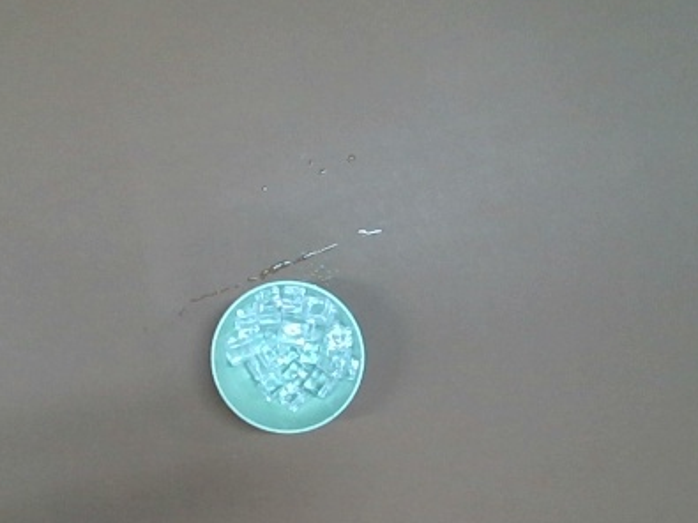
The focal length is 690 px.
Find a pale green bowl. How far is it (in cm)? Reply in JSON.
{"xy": [239, 391], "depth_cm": 61.8}
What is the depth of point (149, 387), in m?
0.653
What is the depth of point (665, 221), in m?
0.630
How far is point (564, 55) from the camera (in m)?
0.620
